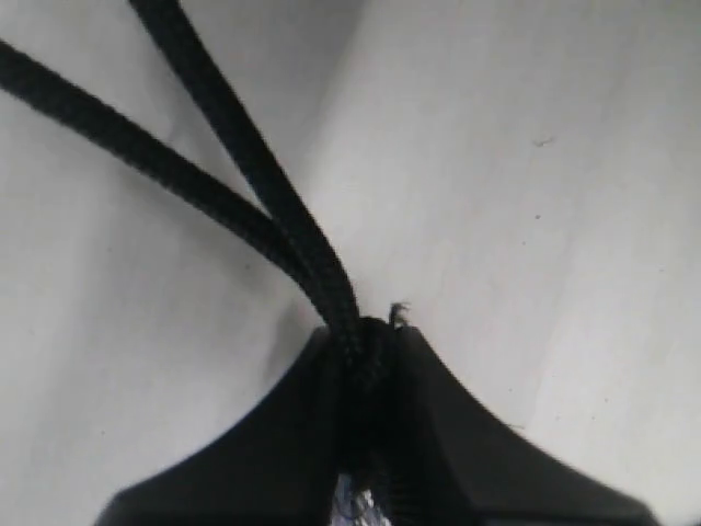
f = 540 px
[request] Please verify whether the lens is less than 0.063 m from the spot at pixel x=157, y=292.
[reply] Nope
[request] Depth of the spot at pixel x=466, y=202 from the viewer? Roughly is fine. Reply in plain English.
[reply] Looks like 0.16 m.
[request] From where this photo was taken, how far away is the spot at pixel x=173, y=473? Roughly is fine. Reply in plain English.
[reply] Maybe 0.06 m.
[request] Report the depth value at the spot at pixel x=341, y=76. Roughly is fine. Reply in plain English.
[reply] It's 0.14 m away.
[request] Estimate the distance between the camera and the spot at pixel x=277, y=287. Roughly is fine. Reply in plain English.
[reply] Roughly 0.15 m from the viewpoint.
